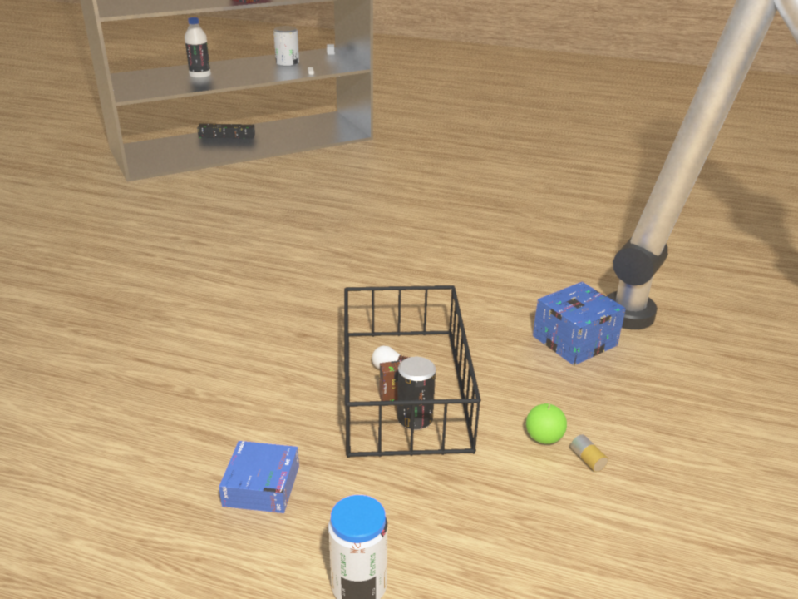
Operator: Determine whether the box @ (259, 477) is narrower than 0.16 m. (yes/no)
Robot: Yes
Operator: How far apart are the jar @ (358, 548) and the can @ (416, 388) in real space, point to point? In m, please. Just the number.
Robot: 0.38
